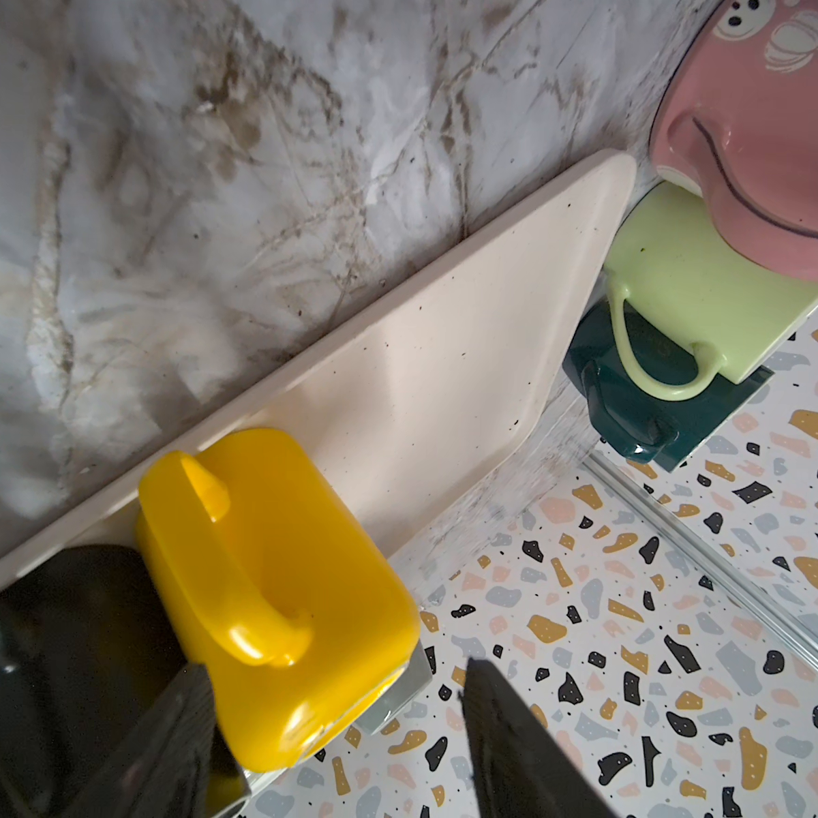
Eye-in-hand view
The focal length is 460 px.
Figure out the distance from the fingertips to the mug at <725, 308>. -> 28.2 centimeters.
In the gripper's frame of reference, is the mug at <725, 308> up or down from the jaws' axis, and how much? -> 3.2 centimeters up.
